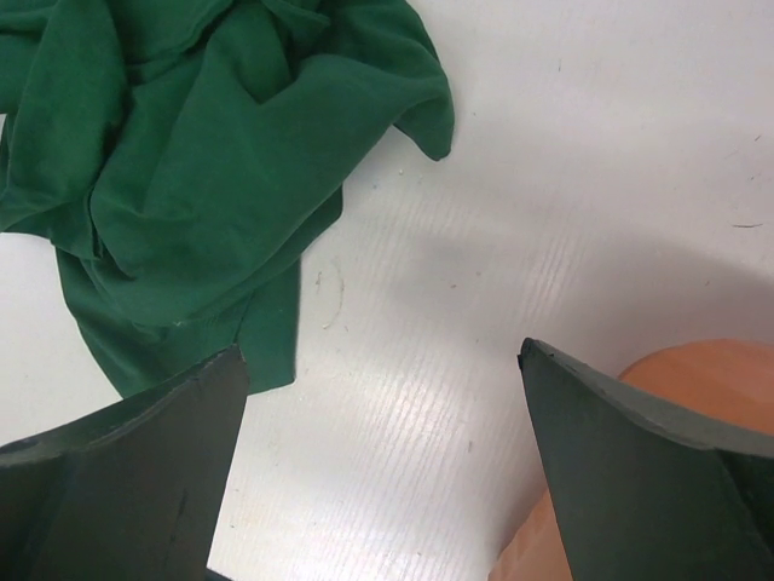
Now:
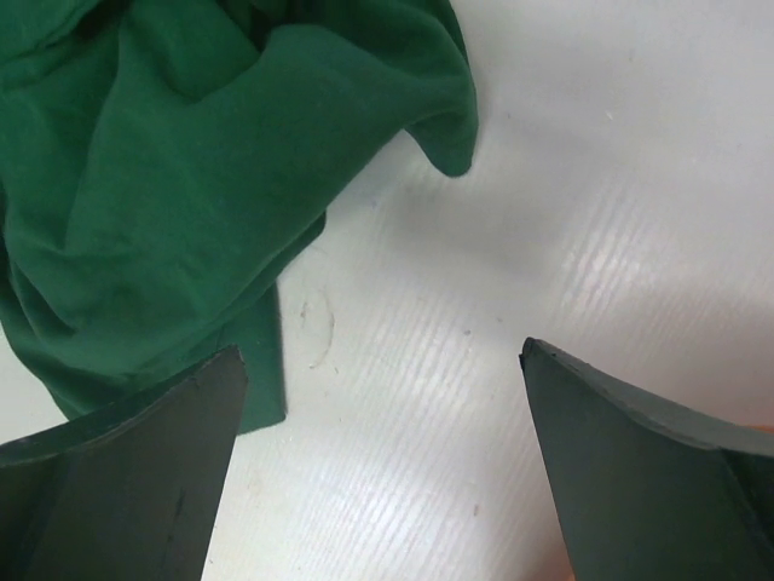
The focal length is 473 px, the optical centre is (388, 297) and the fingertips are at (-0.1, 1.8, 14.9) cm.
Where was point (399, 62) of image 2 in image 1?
[394, 70]
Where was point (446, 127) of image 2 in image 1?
[432, 113]
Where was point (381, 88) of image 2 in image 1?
[382, 84]
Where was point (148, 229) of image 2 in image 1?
[210, 196]
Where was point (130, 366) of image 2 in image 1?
[178, 313]
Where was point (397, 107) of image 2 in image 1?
[394, 96]
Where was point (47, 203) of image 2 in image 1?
[131, 174]
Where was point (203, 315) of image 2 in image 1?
[246, 267]
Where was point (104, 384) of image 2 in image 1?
[138, 342]
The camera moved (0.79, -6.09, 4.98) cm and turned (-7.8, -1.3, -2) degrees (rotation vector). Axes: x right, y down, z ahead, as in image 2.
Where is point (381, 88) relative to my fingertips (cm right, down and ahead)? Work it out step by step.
In image 1: (382, 84)
Lens distortion: small
Corrected for the turn = (382, 84) rotated by (7.8, 1.3, 2) degrees = (402, 1)
Shift in y = 1 - 88 = -87 px
Pixels from centre = 1 - 297 = -296 px
Depth = (focal length * move down - pixels from centre * move ahead) / shift = (473 * (-6.09) - (-296) * 4.98) / (-87) = (-2880.57 - (-1474.08)) / (-87) = -1406.49 / (-87) = 16.2 cm
Right of the camera = (x - centre x) * depth / focal length = (381 - 388) * 16.2 / 473 = -0.2 cm
Down from the camera = (y - centre y) * depth / focal length = (88 - 297) * 16.2 / 473 = -7.2 cm
Offset = (right, down, depth) - fingertips = (-0.2, -7.2, 16.2) - (-0.1, 1.8, 14.9) = (-0.1, -9.0, 1.3) cm
Between the fingers? no
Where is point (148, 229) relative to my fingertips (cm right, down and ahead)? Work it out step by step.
In image 1: (210, 196)
Lens distortion: small
Corrected for the turn = (210, 196) rotated by (7.8, 1.3, 2) degrees = (220, 121)
Shift in y = 121 - 229 = -108 px
Pixels from centre = 121 - 297 = -176 px
Depth = (focal length * move down - pixels from centre * move ahead) / shift = (473 * (-6.09) - (-176) * 4.98) / (-108) = (-2880.57 - (-876.48)) / (-108) = -2004.09 / (-108) = 18.6 cm
Right of the camera = (x - centre x) * depth / focal length = (148 - 388) * 18.6 / 473 = -9.4 cm
Down from the camera = (y - centre y) * depth / focal length = (229 - 297) * 18.6 / 473 = -2.7 cm
Offset = (right, down, depth) - fingertips = (-9.4, -2.7, 18.6) - (-0.1, 1.8, 14.9) = (-9.3, -4.5, 3.7) cm
Between the fingers? no
